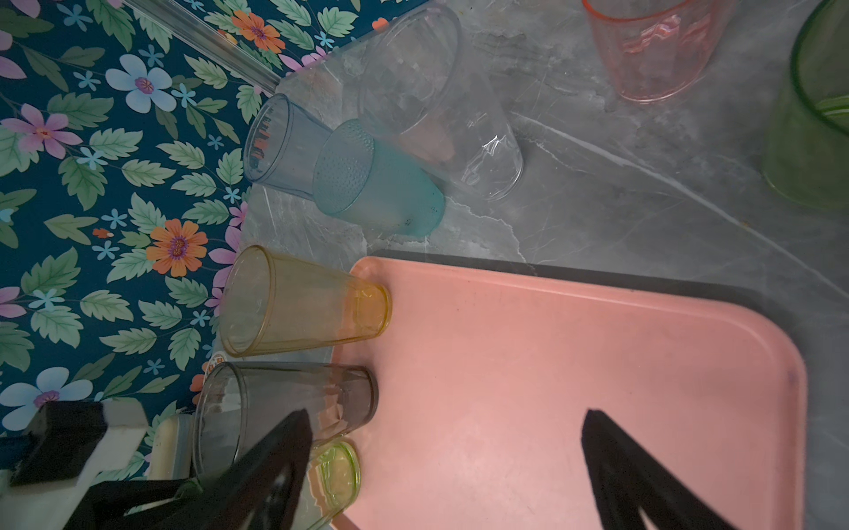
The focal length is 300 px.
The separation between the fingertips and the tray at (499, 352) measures 6.8 in.
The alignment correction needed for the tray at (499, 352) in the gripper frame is 2.0 in right and 3.9 in down.
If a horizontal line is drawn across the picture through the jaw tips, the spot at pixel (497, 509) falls below it.
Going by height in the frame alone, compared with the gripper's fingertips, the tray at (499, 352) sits higher.
